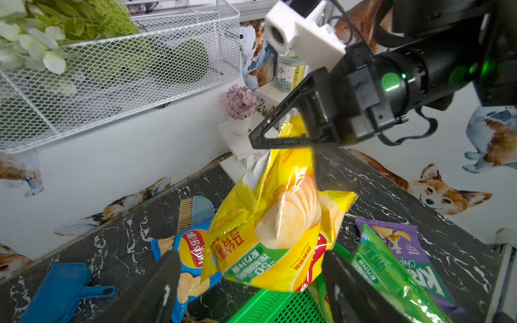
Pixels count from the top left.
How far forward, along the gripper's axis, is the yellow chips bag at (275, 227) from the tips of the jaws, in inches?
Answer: 2.7 inches
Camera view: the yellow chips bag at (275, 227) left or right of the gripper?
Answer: right
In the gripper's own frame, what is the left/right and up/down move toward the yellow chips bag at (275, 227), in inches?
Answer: 0.9 inches to the right / 2.0 inches down
